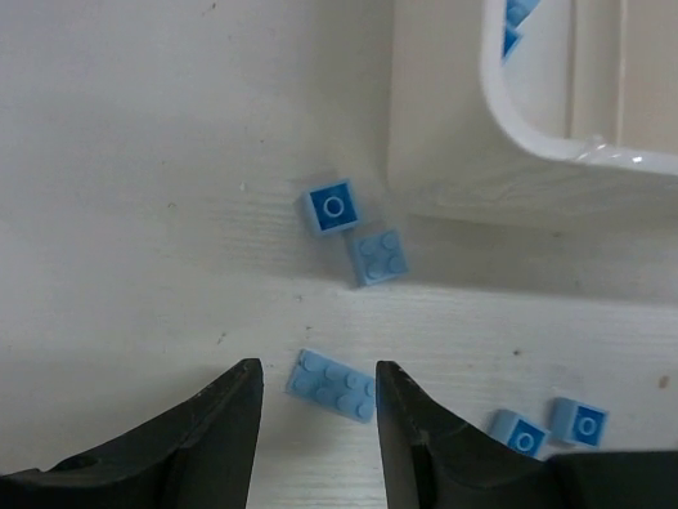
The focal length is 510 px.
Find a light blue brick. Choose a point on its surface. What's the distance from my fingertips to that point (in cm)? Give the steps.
Where the fingertips would meet: pixel (325, 371), depth ≈ 14.9 cm
Light blue brick: pixel (332, 211), depth ≈ 16.8 cm
Forward = object depth - fingertip depth = 16.8 - 14.9 = 1.9 cm
Right of the fingertips ≈ 0.2 cm
Down from the fingertips ≈ -5.1 cm
Total distance = sqrt(forward^2 + right^2 + down^2) = sqrt(1.9^2 + 0.2^2 + (-5.1)^2) = 5.4 cm
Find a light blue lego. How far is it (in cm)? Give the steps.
Pixel: (320, 379)
Edges: (326, 407), (343, 365)
Size in pixels = sqrt((343 - 326)^2 + (407 - 365)^2) = 45 px
Physical size ≈ 1.5 cm
Distance = focal length * physical size / size in pixels = 510 * 1.5 / 45 = 17.0 cm
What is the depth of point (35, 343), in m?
0.153
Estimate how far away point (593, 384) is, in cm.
20.1
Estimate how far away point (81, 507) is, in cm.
4.7
